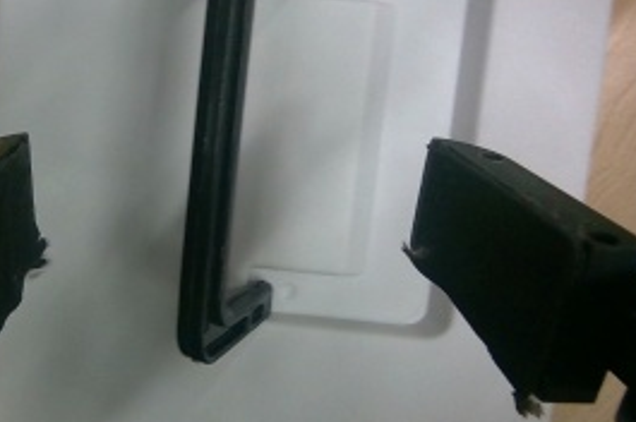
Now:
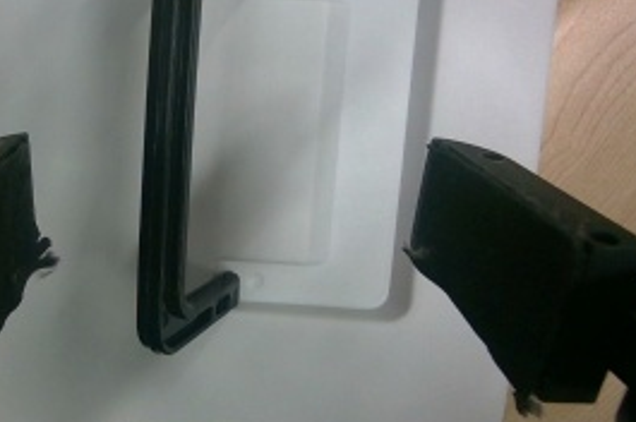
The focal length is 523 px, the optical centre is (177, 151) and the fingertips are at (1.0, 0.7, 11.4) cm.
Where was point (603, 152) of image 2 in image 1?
out of view
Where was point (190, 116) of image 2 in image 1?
[240, 112]
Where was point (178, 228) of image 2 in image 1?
[224, 229]
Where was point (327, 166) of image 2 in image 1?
[367, 174]
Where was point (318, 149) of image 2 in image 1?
[357, 156]
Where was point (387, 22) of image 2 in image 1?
[434, 28]
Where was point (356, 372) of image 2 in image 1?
[390, 391]
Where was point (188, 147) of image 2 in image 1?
[238, 142]
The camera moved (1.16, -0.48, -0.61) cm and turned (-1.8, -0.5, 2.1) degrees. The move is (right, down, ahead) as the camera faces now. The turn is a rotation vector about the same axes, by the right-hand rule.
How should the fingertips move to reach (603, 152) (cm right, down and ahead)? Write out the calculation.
In image 1: out of view, so can't triangulate
Depth ≈ 17.4 cm
Right of the camera = (x - centre x) · depth / focal length = (603 - 177) · 17.4 / 523 = 14.2 cm
Down from the camera = (y - centre y) · depth / focal length = (152 - 151) · 17.4 / 523 = 0.0 cm
From the fingertips = (right, down, depth) - fingertips = (14.2, 0.0, 17.4) - (1.0, 0.7, 11.4) = (13.2, -0.7, 6.0) cm
Would the fingertips close on that exact spot? no
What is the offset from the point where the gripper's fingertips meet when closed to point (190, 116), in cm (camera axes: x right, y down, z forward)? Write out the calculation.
In image 1: (240, 112)
Lens distortion: small
With the camera's turn undone = (240, 112) rotated by (1.8, 0.5, -2.1) degrees = (243, 93)
Shift in x = 243 - 190 = 53 px
Pixels from centre = 243 - 177 = 66 px
Depth = (focal length · move right - pixels from centre · move ahead) / shift = (523 · 1.16 - 66 · (-0.61)) / 53 = (606.68 - (-40.26)) / 53 = 646.94 / 53 = 12.2 cm
Right of the camera = (x - centre x) · depth / focal length = (190 - 177) · 12.2 / 523 = 0.3 cm
Down from the camera = (y - centre y) · depth / focal length = (116 - 151) · 12.2 / 523 = -0.8 cm
From the fingertips = (right, down, depth) - fingertips = (0.3, -0.8, 12.2) - (1.0, 0.7, 11.4) = (-0.7, -1.5, 0.8) cm
Would the fingertips close on that exact spot? maybe
